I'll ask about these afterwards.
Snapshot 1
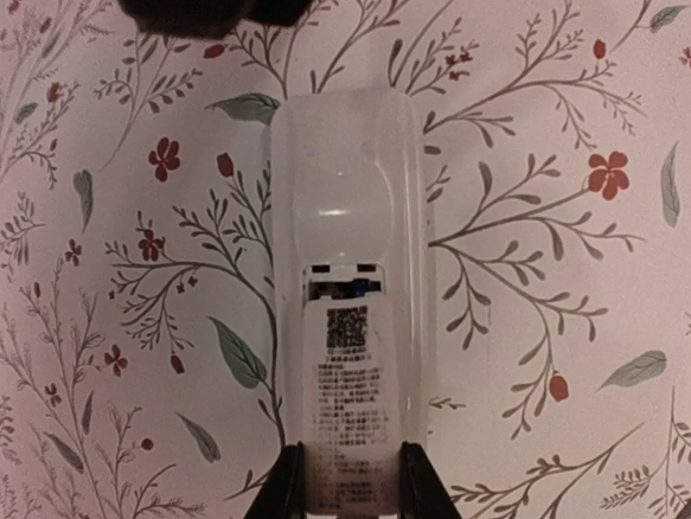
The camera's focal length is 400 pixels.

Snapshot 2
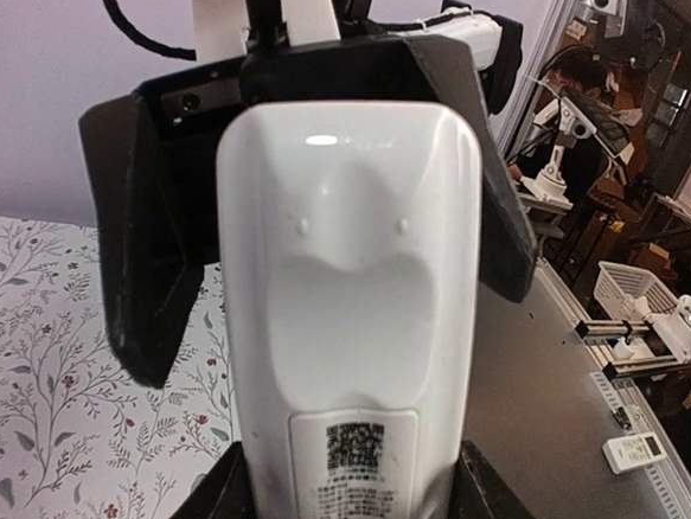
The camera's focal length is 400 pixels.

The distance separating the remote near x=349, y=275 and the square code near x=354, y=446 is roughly 3.3cm.
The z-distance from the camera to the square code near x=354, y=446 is 7.1cm.
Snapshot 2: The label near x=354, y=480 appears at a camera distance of 7.1cm.
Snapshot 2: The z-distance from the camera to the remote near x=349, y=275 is 6.6cm.
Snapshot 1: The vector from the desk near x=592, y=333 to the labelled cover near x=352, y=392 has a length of 9.0cm.
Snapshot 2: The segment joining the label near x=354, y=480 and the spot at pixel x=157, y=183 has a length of 8.4cm.
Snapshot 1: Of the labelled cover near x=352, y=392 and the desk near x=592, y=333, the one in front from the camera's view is the labelled cover.
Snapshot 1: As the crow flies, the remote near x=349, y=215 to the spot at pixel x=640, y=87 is 12.0cm.
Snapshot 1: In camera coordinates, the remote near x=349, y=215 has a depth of 11.5cm.
